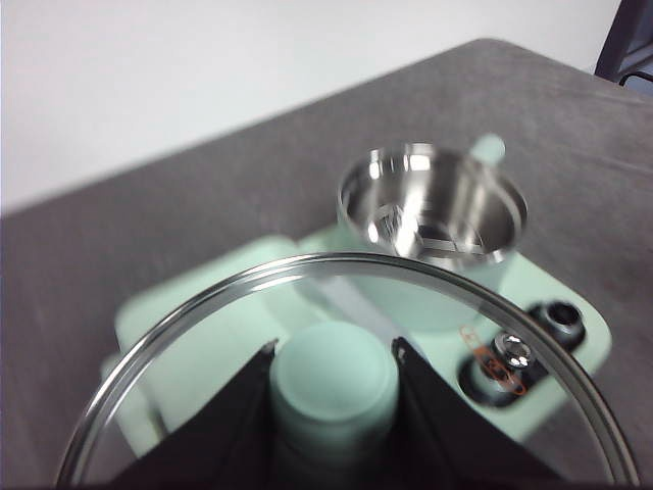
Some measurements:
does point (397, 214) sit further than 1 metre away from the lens Nope
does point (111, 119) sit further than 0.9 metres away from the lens Nope
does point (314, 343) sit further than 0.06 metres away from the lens Yep
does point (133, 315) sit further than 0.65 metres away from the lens Nope
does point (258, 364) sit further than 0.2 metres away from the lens Nope
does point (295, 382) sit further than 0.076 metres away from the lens Yep
